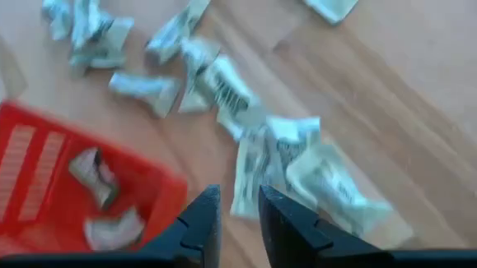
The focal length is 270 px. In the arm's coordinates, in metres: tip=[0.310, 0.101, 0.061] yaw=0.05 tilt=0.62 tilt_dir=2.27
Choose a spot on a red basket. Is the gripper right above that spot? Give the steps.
Red basket: pixel (29, 206)
Where the gripper would land: (278, 189)
Gap right in the image ~ -0.213 m
Gap up in the image ~ -0.018 m
Image right, in the arm's axes = (cos(yaw), sin(yaw)) = (cos(0.05), sin(0.05)) = (0.999, 0.050)
Image up, in the arm's axes = (-sin(yaw), cos(yaw)) = (-0.050, 0.999)
Move = gap right * image right + gap up * image up = -0.213 * (0.999, 0.050) + (-0.018) * (-0.050, 0.999) = (-0.212, -0.029) m
Target = tip + move = (0.310, 0.101) + (-0.212, -0.029) = (0.098, 0.072) m
Distance to move = sqrt((-0.212)**2 + (-0.029)**2) = 0.214 m
Lined up (within 0.02 m)? 0.214 >= 0.02, so no
